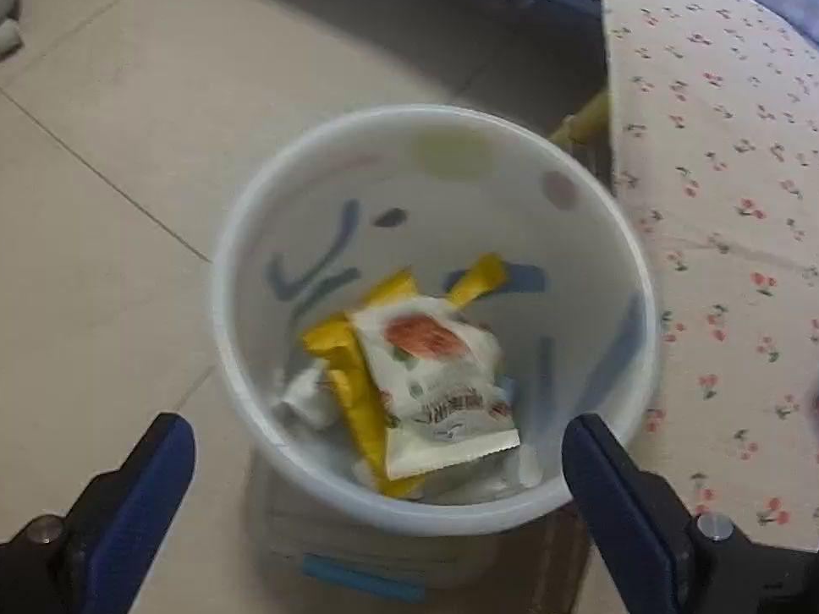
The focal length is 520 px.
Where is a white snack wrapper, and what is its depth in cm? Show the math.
Position in the image: (432, 367)
Edges: (417, 297), (455, 463)
Span in the image = sqrt((455 - 417)^2 + (463 - 297)^2) = 170 px
Actual span: about 9.0 cm
Distance from the camera = focal length * actual span / span in the image = 520 * 9.0 / 170 = 27.5 cm
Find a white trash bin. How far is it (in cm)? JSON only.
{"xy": [381, 192], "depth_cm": 27.9}
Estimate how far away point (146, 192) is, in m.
0.558
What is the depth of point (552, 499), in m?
0.163
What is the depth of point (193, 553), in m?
0.406
